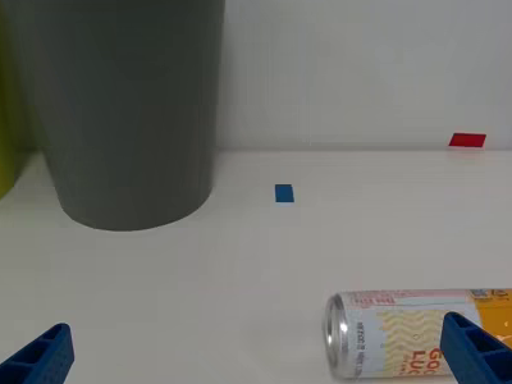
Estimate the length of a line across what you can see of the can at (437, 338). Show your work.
Actual span ≈ 5.2 cm
Edge pixels: (437, 291), (438, 375)
Span in pixels = √((438 - 437)² + (375 - 291)²) = 84 px
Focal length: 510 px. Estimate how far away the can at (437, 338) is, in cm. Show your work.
Distance = focal length · actual span / span in pixels = 510 · 5.2 / 84 = 31.6 cm
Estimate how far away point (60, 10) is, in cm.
34.3
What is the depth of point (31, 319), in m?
0.362
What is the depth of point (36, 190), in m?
0.523
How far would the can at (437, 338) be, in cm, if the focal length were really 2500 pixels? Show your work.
Distance = focal length · actual span / span in pixels = 2500 · 5.2 / 84 = 154.8 cm
